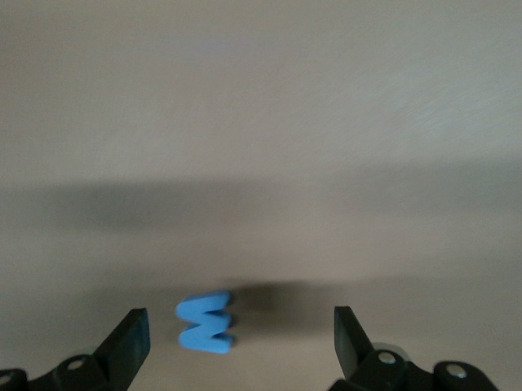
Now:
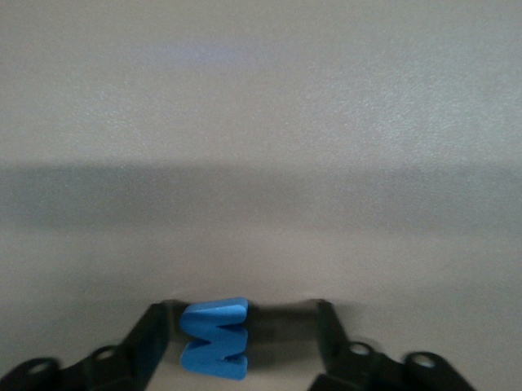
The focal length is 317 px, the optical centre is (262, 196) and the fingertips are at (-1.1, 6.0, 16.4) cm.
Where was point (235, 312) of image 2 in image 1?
[217, 300]
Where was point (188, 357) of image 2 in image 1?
[182, 337]
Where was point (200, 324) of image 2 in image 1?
[190, 311]
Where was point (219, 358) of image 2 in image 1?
[208, 337]
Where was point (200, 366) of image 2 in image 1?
[193, 343]
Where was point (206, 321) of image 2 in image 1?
[195, 308]
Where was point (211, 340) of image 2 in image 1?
[200, 322]
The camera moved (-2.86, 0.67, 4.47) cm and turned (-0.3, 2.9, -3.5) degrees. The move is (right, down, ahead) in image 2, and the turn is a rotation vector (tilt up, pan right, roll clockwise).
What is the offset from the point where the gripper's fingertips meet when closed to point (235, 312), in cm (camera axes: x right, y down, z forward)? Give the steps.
In image 1: (217, 300)
Lens distortion: small
Corrected for the turn = (217, 300) rotated by (0.3, -2.9, 3.5) degrees = (194, 296)
Disparity in x = 194 - 235 = -41 px
Pixels from centre = 194 - 262 = -68 px
Depth = (focal length * move right - pixels from centre * move ahead) / disparity = (317 * (-2.86) - (-68) * 4.47) / (-41) = (-906.62 - (-303.96)) / (-41) = -602.66 / (-41) = 14.7 cm
Right of the camera = (x - centre x) * depth / focal length = (235 - 262) * 14.7 / 317 = -1.3 cm
Down from the camera = (y - centre y) * depth / focal length = (312 - 196) * 14.7 / 317 = 5.4 cm
Offset = (right, down, depth) - fingertips = (-1.3, 5.4, 14.7) - (-1.1, 6.0, 16.4) = (-0.2, -0.6, -1.7) cm
Between the fingers? yes
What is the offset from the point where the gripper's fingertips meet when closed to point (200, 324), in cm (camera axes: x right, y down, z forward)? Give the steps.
In image 1: (190, 311)
Lens distortion: small
Corrected for the turn = (190, 311) rotated by (0.3, -2.9, 3.5) degrees = (166, 306)
Disparity in x = 166 - 200 = -34 px
Pixels from centre = 166 - 262 = -96 px
Depth = (focal length * move right - pixels from centre * move ahead) / disparity = (317 * (-2.86) - (-96) * 4.47) / (-34) = (-906.62 - (-429.12)) / (-34) = -477.5 / (-34) = 14.0 cm
Right of the camera = (x - centre x) * depth / focal length = (200 - 262) * 14.0 / 317 = -2.7 cm
Down from the camera = (y - centre y) * depth / focal length = (324 - 196) * 14.0 / 317 = 5.7 cm
Offset = (right, down, depth) - fingertips = (-2.7, 5.7, 14.0) - (-1.1, 6.0, 16.4) = (-1.6, -0.3, -2.4) cm
Between the fingers? yes
